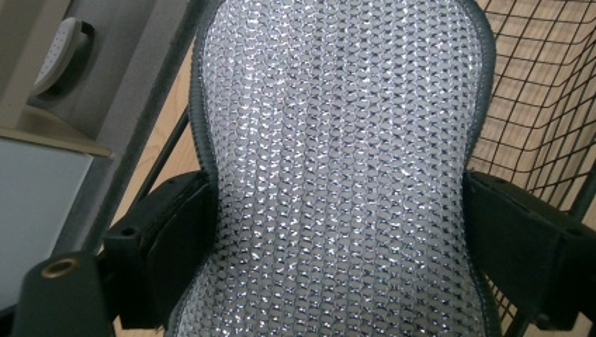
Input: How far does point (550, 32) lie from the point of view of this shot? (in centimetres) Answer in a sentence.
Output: Measured from the camera, point (550, 32) is 17.8 centimetres away.
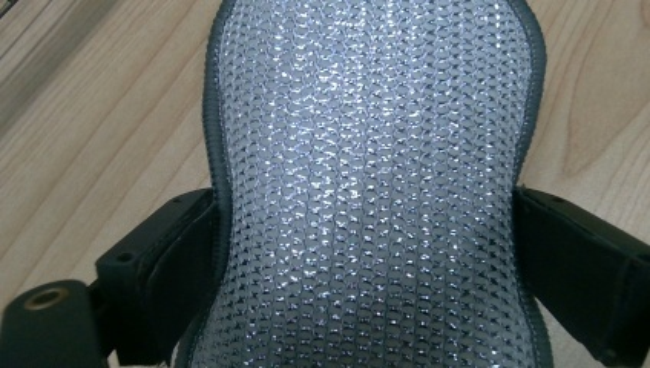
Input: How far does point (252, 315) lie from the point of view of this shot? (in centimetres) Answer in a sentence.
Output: Measured from the camera, point (252, 315) is 7.9 centimetres away.
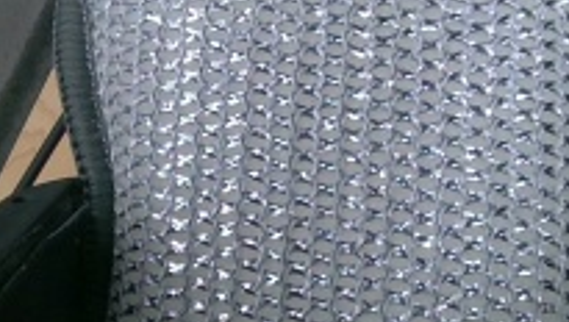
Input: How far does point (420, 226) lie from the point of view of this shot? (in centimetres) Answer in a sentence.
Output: Measured from the camera, point (420, 226) is 8.1 centimetres away.
